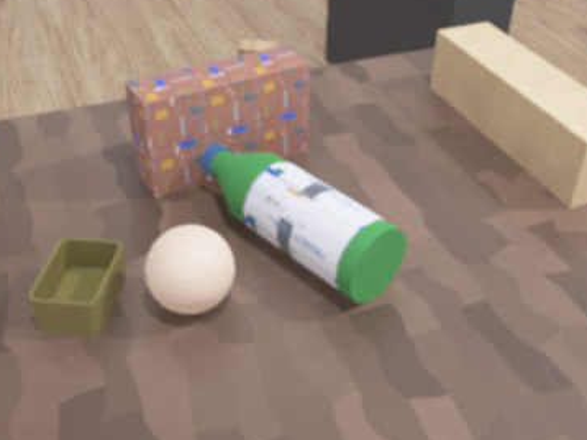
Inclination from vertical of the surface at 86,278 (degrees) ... 90°
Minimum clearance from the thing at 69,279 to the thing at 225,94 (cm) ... 9.9 cm
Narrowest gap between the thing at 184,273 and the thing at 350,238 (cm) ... 4.2 cm
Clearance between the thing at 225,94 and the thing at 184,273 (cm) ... 10.9 cm
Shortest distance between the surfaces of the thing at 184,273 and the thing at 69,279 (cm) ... 2.6 cm
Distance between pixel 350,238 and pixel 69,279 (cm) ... 23.0 cm
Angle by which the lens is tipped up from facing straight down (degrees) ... 52°
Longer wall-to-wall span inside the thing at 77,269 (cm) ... 6.8 cm
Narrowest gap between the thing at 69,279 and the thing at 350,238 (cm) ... 9.7 cm
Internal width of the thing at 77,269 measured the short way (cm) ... 4.7 cm
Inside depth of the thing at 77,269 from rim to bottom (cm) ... 3.0 cm
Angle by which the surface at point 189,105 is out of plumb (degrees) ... 0°
